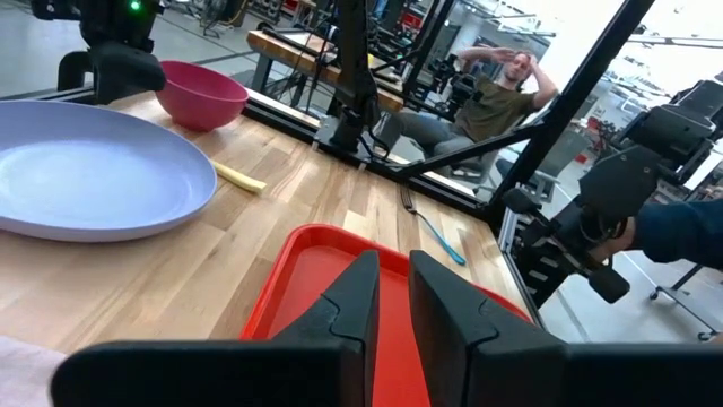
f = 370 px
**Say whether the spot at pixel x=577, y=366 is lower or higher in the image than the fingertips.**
Lower.

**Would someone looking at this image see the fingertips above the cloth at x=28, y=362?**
Yes.

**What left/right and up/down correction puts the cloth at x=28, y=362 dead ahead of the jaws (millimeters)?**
Left 228 millimeters, down 120 millimeters.

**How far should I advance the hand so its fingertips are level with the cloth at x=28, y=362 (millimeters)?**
About 89 millimeters.

